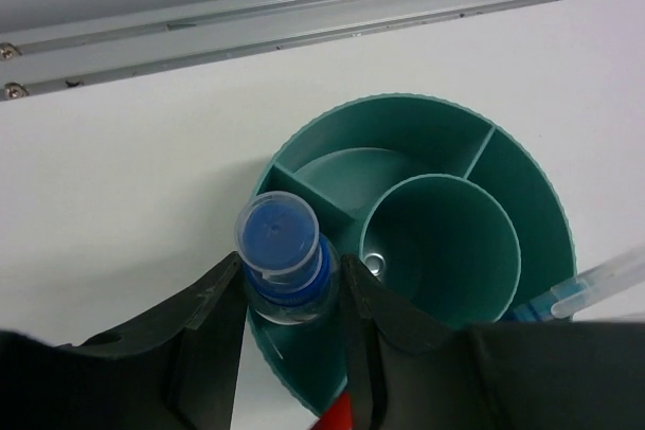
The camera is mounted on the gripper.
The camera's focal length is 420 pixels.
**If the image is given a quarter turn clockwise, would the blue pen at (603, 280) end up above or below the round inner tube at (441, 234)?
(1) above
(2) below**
2

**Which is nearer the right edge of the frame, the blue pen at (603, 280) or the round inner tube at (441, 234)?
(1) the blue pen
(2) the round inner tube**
1

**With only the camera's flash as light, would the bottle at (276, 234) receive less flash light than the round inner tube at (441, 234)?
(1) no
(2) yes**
1

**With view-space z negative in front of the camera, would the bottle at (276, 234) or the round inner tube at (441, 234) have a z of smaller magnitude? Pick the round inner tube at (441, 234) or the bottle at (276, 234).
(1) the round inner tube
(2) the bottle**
2

